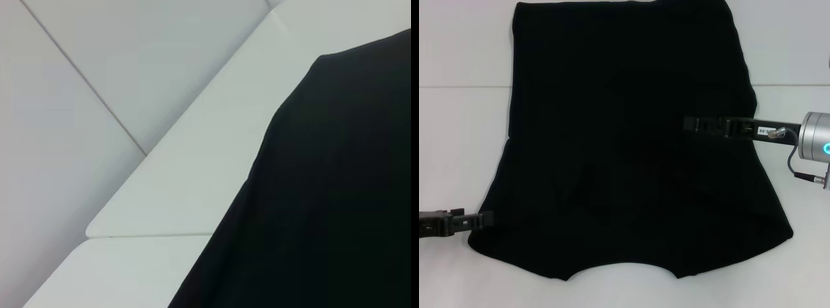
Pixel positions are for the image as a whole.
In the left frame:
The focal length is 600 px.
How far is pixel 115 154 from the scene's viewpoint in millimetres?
907

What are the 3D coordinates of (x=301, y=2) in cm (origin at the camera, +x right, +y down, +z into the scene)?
(16.3, -25.7, 103.2)

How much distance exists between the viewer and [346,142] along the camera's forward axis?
0.574 meters

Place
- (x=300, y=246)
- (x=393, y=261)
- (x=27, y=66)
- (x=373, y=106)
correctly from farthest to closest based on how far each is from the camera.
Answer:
(x=27, y=66) → (x=373, y=106) → (x=300, y=246) → (x=393, y=261)

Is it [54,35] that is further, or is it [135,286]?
[54,35]

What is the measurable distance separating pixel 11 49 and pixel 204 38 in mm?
336

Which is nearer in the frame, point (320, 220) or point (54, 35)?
point (320, 220)

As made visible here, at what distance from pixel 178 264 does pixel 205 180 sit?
0.142m

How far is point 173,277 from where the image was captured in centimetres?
57.9

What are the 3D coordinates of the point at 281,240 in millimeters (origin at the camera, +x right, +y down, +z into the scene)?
(65, 74, 510)

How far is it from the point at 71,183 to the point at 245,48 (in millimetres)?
387

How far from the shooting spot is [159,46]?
0.963m

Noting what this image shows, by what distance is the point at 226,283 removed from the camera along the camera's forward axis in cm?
50.6

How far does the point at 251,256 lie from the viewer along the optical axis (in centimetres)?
51.7

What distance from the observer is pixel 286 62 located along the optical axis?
85.8cm

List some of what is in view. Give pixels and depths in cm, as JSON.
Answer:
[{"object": "shirt", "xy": [380, 234], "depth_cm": 44.3}]

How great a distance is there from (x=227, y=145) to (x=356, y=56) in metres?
0.188

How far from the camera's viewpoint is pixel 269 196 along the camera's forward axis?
0.580 meters
